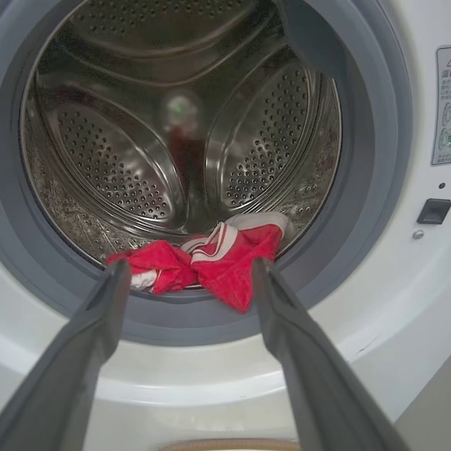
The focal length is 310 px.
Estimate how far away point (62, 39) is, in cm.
47.1
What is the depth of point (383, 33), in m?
0.178
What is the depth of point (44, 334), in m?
0.309
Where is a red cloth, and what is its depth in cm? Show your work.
Location: (162, 273)
Opposite edges: (144, 247), (158, 293)
Size in pixels = √((158 − 144)² + (293 − 247)²) = 48 px
Physical size ≈ 5.5 cm
Depth = focal length × physical size ÷ size in pixels = 310 × 5.5 ÷ 48 = 35.5 cm
